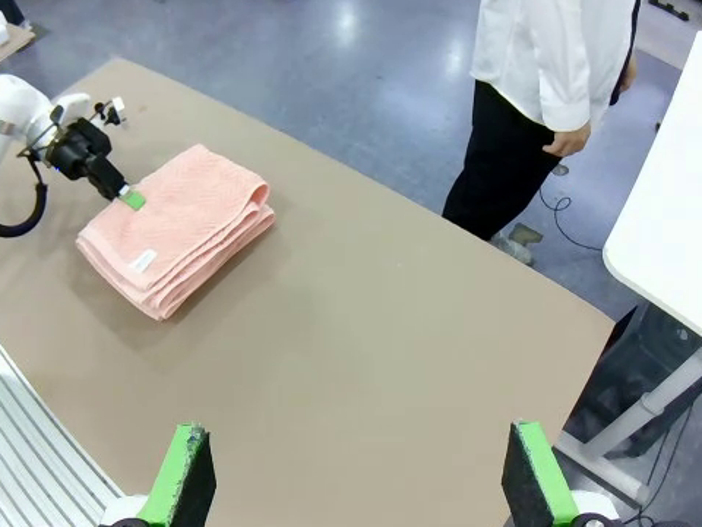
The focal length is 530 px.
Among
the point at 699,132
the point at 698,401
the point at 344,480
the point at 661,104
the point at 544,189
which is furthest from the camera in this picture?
the point at 661,104

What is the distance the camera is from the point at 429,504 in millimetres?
559

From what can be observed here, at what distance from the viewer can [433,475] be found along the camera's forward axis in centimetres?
58.0

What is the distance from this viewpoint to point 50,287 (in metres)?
0.739

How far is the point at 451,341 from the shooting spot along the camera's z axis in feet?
2.244

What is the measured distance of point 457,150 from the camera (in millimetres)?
2169

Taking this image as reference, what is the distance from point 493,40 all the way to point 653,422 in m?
1.080

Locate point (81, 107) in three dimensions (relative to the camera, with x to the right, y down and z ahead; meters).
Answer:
(-0.425, -0.253, 0.738)

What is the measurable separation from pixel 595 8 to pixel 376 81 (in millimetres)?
1794

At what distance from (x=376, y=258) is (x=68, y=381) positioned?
1.566ft

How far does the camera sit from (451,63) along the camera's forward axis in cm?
255.1

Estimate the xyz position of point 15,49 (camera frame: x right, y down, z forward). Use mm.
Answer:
(-1196, -793, 1520)

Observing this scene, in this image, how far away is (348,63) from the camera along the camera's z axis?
254.2cm

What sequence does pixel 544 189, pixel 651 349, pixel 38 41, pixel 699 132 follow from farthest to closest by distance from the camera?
pixel 38 41
pixel 544 189
pixel 651 349
pixel 699 132

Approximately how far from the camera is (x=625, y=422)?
1.177 metres

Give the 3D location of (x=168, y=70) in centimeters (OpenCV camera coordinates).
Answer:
(-95.8, -103.4, 256.8)

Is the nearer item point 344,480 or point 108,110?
point 344,480

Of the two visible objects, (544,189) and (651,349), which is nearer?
(651,349)

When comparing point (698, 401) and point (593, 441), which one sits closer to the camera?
point (593, 441)

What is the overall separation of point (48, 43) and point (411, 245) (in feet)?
10.926

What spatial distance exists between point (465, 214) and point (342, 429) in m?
0.752

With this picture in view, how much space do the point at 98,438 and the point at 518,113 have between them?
0.883 metres

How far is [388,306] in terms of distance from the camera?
28.20 inches
